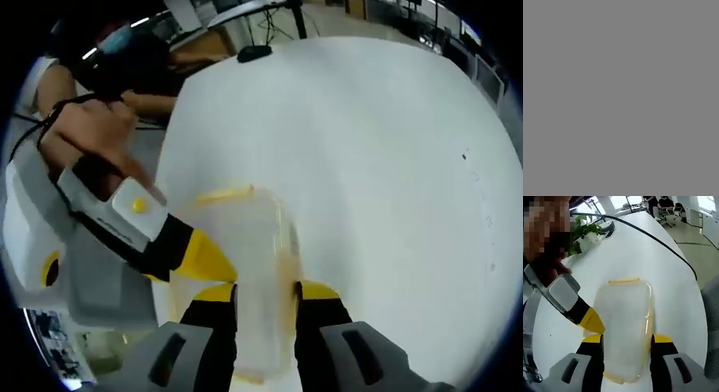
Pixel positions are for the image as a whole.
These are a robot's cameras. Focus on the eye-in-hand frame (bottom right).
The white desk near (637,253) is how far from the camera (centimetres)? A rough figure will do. 32 centimetres.
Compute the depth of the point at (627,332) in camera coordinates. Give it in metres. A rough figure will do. 0.19 metres.
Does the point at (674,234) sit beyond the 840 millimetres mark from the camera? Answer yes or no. Yes.
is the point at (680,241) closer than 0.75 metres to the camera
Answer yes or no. No.
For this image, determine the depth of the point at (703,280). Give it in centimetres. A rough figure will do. 83 centimetres.
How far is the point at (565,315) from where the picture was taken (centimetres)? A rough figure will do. 7 centimetres.
